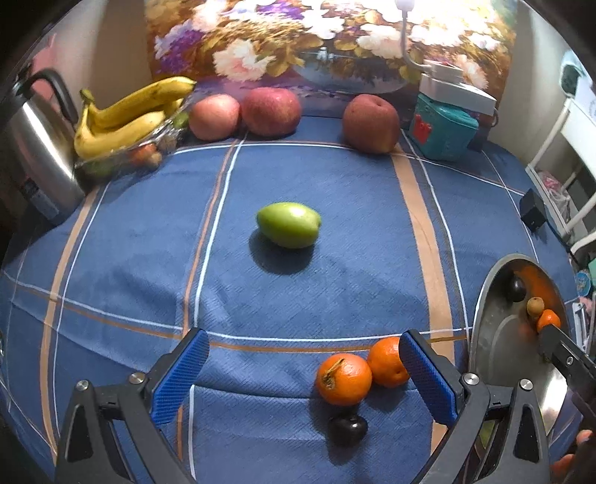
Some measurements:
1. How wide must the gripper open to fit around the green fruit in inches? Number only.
1.4
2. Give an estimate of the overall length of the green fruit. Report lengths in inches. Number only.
2.0
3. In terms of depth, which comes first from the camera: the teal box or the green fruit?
green fruit
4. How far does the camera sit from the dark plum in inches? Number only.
4.5
